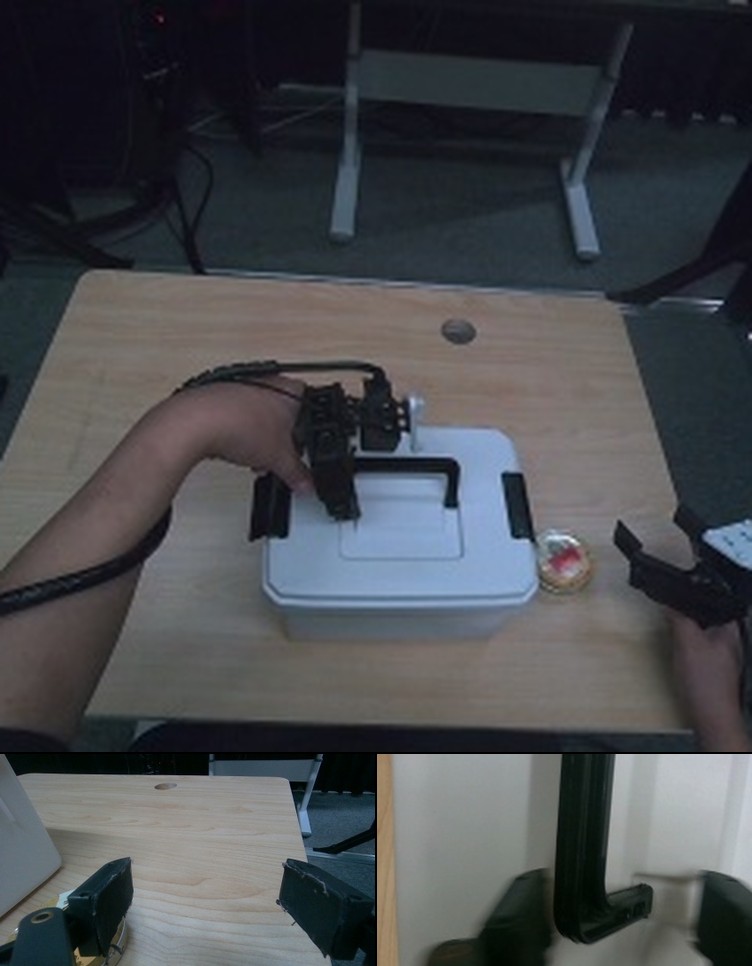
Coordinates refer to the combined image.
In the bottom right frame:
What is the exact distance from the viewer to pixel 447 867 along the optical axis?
102mm

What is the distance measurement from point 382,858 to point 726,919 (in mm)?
273

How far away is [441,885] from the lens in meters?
0.103

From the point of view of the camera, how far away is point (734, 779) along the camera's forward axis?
0.340 feet

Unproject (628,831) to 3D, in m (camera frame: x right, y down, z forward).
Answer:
(0.021, -0.009, 0.107)

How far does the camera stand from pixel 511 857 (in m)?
0.099

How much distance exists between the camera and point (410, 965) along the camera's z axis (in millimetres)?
106

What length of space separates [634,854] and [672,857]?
0.013 m

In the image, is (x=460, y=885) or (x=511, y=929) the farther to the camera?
(x=460, y=885)

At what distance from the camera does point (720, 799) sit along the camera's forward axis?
104mm

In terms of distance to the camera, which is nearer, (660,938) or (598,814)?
(598,814)

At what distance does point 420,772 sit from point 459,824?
0.076ft

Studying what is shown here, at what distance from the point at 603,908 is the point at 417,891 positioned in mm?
60

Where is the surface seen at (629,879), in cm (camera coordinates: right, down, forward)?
(2.2, 0.7, 10.8)

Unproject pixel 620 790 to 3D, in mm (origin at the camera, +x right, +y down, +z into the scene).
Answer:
(19, -23, 106)

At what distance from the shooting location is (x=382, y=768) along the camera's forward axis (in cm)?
26.6

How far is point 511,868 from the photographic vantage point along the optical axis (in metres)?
0.099

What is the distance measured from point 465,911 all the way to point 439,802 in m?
0.034

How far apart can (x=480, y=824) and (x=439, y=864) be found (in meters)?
0.018

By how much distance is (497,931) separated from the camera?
0.070 metres
